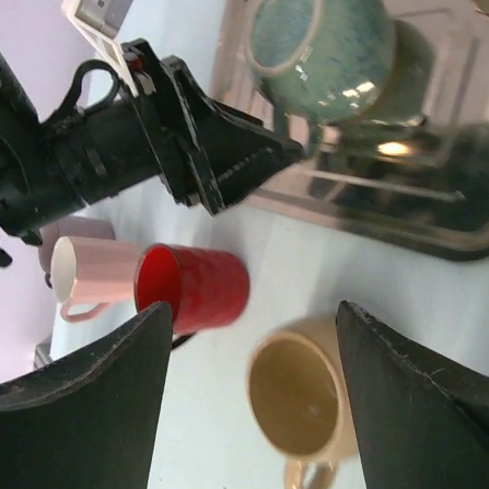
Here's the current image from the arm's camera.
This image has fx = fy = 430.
(1) Counting items across the picture from one side, which side, left or right, should you count from for the red mug near (202, 282) to be counted after the tan mug near (298, 394)?
Solution: right
(2) After the wrist spins the camera half a turn around its viewing axis, where would the tan mug near (298, 394) be relative to the red mug near (202, 282): right or left?
Solution: left
(3) Trimming the picture strip by strip from its top, does the red mug near (202, 282) survive longer than the tan mug near (298, 394)?
Solution: no
